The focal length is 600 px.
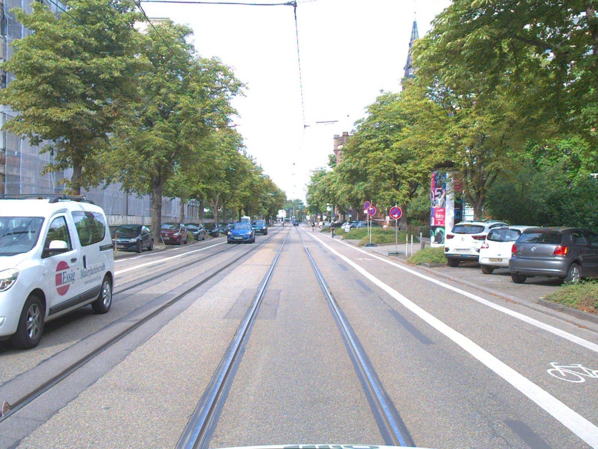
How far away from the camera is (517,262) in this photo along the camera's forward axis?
51.7ft

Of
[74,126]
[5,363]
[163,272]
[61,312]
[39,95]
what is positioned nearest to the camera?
[5,363]

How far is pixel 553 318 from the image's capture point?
1036cm

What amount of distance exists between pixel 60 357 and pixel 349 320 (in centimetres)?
447

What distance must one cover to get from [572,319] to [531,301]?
6.71 ft

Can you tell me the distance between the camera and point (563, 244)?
15.0 meters

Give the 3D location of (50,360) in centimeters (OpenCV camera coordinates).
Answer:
(-277, 144, 673)

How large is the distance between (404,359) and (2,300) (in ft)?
15.5

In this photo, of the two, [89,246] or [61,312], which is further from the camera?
[89,246]

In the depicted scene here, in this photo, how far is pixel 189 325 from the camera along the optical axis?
8.86 metres

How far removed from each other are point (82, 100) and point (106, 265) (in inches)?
564

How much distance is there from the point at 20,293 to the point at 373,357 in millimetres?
4214

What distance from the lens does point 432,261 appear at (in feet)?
74.7

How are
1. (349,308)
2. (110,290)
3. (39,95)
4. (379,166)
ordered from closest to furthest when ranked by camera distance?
(110,290) < (349,308) < (39,95) < (379,166)

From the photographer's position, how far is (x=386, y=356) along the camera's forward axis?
696cm

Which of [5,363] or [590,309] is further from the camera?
[590,309]

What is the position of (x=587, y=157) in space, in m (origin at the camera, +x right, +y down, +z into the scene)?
(8.76, -1.94, 18.30)

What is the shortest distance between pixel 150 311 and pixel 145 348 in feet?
10.2

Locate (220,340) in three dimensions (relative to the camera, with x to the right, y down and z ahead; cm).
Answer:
(-103, 144, 791)

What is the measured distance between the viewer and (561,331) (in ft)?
29.7

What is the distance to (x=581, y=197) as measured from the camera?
2599 cm

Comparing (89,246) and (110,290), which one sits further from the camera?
(110,290)

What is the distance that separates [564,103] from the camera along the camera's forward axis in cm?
1801
